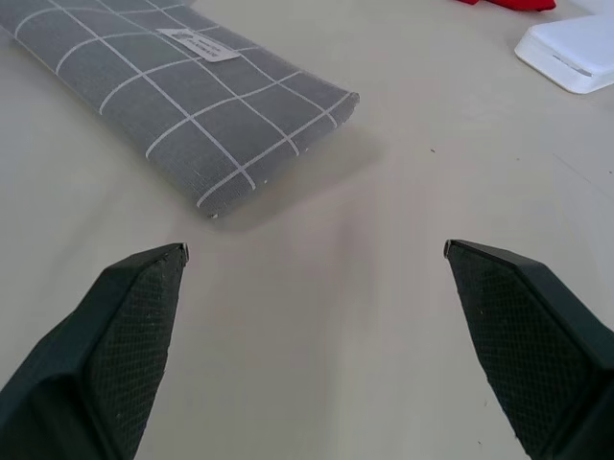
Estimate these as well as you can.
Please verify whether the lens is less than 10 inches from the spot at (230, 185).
Yep.
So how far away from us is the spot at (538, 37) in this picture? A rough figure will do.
16 inches.
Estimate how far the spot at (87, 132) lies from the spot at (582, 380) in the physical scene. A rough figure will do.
10 inches.
